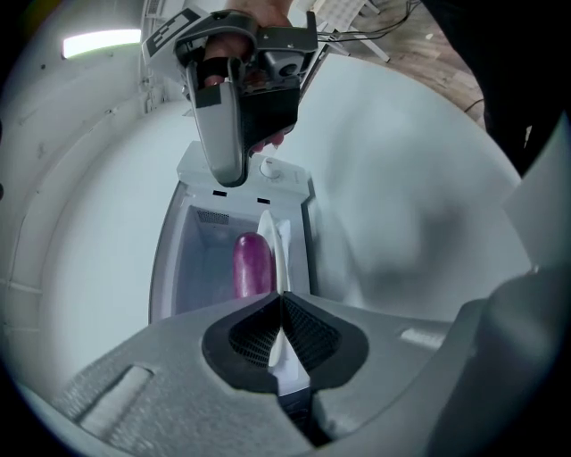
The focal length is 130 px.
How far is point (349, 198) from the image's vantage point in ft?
0.635

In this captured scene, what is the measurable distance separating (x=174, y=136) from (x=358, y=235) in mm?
2570

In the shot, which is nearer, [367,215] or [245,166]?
[245,166]

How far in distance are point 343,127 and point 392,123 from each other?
10.2 centimetres

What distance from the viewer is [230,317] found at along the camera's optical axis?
6.4 centimetres

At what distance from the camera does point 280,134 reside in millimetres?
126

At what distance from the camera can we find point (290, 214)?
27.4 cm

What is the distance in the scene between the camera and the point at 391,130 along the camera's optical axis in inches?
4.90

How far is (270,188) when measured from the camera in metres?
0.248

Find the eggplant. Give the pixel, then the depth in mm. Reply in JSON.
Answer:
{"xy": [252, 262], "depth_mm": 137}

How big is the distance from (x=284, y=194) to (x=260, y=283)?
180 mm

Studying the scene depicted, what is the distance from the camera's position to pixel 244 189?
23.9 cm

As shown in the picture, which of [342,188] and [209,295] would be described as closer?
[342,188]

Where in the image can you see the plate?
[272,246]

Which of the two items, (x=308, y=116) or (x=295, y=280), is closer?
(x=295, y=280)

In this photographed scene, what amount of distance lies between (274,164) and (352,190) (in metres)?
0.147

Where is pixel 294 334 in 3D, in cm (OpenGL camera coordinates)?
(0.8, -8.8, -8.9)

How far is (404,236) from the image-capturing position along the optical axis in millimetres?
114

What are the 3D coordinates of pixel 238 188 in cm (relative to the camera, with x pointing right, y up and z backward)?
(-8.3, 6.4, -23.5)
